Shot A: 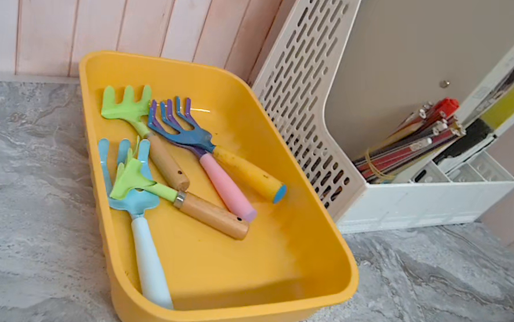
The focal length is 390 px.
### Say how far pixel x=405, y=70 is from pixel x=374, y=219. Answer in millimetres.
178 millimeters.

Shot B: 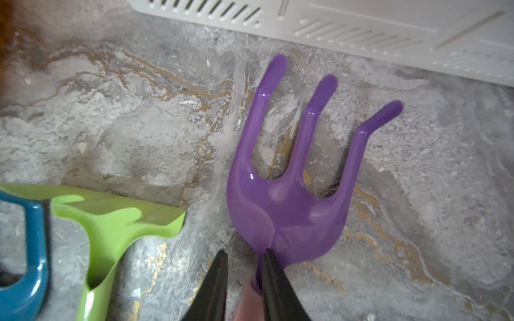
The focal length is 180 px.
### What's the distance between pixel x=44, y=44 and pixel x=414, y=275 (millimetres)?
261 millimeters.

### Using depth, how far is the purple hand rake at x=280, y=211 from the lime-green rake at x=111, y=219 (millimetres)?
91 millimeters.

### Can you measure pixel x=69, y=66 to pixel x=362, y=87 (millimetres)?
176 millimeters.

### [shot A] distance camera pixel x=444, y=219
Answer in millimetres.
649 millimeters.

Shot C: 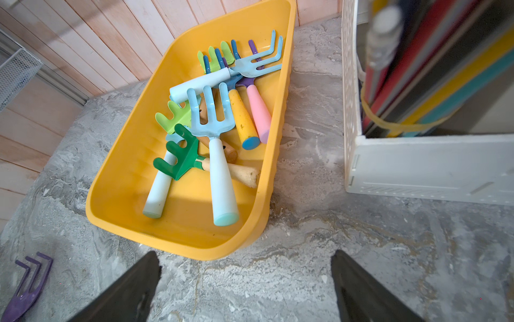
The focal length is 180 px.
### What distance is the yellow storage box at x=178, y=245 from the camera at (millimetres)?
153 millimeters.

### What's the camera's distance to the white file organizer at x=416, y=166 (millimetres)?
124 millimeters.

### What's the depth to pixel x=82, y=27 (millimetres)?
443 millimeters.

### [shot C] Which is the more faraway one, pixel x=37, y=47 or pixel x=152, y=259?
Pixel x=37, y=47.

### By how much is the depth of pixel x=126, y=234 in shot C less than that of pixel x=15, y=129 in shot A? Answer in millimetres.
228 millimeters.

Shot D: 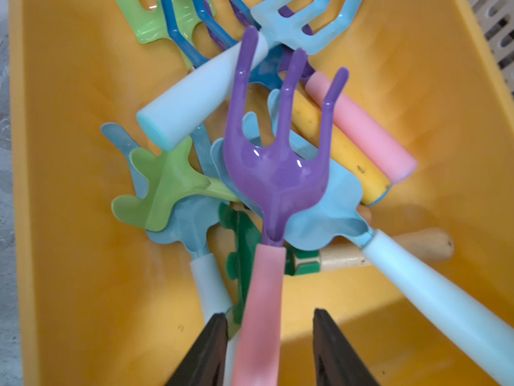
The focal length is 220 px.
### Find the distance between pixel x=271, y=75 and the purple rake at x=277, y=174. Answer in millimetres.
84 millimeters.

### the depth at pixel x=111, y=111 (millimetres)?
171 millimeters.

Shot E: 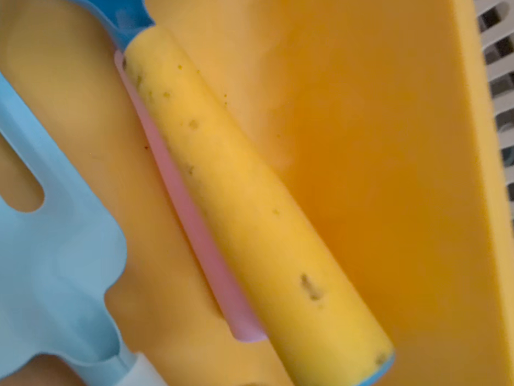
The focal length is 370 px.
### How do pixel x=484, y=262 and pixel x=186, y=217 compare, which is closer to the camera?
Pixel x=484, y=262.

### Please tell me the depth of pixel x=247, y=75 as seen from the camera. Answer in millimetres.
146 millimeters.

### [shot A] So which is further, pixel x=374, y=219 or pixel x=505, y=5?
Pixel x=374, y=219.

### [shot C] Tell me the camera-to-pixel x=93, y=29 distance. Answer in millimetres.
442 millimeters.

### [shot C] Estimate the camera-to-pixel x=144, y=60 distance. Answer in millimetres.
489 millimeters.

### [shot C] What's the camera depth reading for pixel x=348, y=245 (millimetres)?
169 millimeters.

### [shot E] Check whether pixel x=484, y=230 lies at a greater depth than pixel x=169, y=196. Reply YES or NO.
NO.

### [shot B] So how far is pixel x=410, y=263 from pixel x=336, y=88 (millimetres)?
113 millimeters.

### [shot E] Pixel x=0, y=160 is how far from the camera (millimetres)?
100 millimeters.

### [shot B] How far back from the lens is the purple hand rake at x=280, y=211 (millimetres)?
100 millimeters.

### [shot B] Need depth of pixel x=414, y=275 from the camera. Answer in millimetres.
114 millimeters.

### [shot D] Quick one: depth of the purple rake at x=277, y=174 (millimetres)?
112 millimeters.

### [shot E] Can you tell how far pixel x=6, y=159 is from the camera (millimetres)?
101 millimeters.

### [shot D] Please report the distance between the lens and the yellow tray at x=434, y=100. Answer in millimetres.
126 millimeters.

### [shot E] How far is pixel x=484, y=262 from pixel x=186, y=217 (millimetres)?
74 millimeters.

